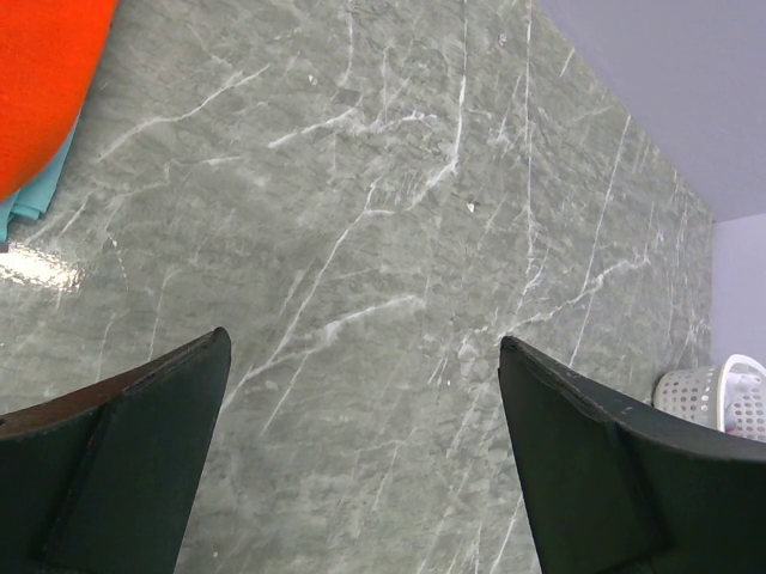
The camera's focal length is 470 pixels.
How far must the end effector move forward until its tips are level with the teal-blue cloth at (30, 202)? About 8.5 centimeters.
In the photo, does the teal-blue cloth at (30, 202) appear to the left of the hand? Yes.
